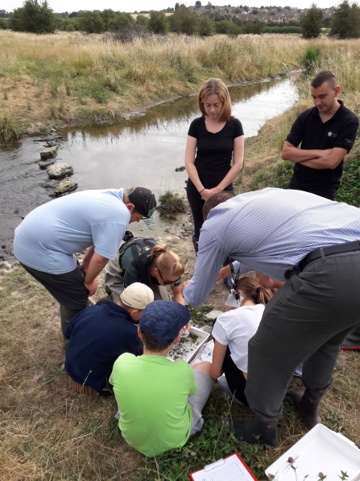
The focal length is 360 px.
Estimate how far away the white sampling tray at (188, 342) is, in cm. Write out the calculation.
Endpoints: (199, 328), (174, 360)
Real size ≈ 31.7 cm
Size in the image = √((199 − 174)² + (360 − 328)²) = 41 px
Depth = focal length × real size / size in the image = 360 × 31.7 / 41 = 278.3 cm
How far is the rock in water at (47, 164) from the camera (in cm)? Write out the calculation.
Endpoints: (38, 163), (54, 162)
Real size ≈ 33.6 cm
Size in the image = √((54 − 38)² + (163 − 162)²) = 16 px
Depth = focal length × real size / size in the image = 360 × 33.6 / 16 = 756.0 cm
